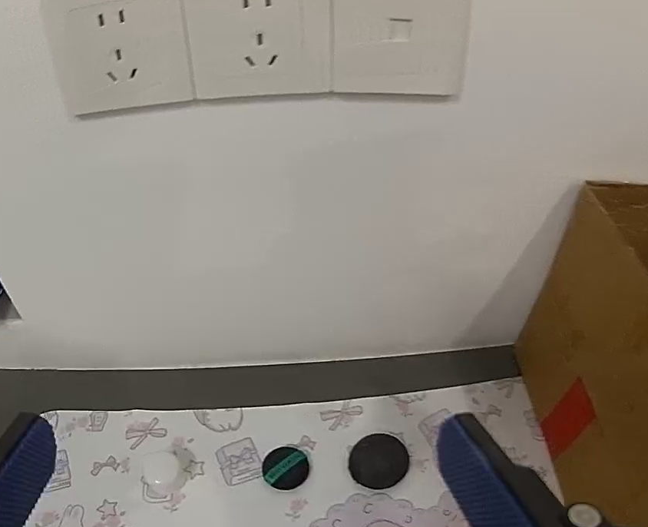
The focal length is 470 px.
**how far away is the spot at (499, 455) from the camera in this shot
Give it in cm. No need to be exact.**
9

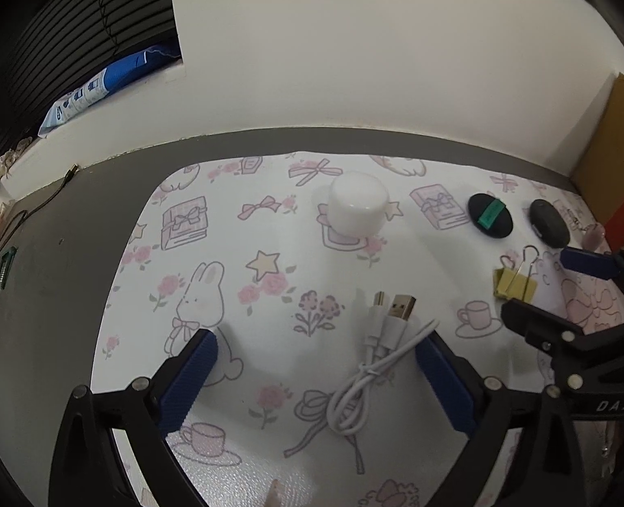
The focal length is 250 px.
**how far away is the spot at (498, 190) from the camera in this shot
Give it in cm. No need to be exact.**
17

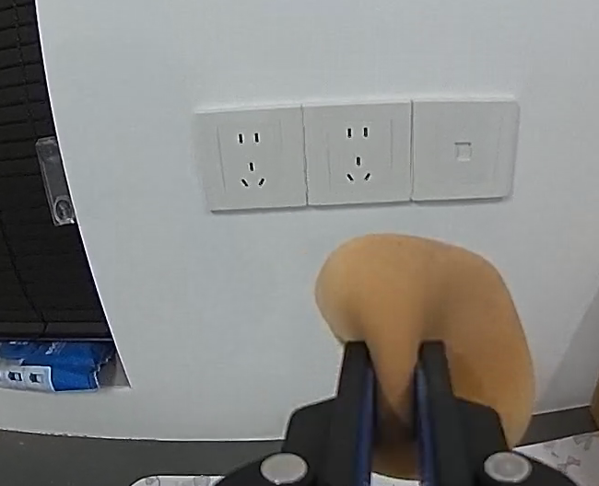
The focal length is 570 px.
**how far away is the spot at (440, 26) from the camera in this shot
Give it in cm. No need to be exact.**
38

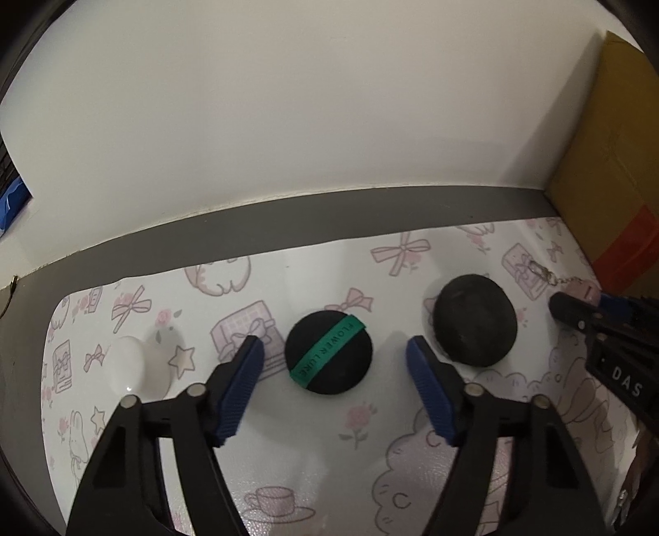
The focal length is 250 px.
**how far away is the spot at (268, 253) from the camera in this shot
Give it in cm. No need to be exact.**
15

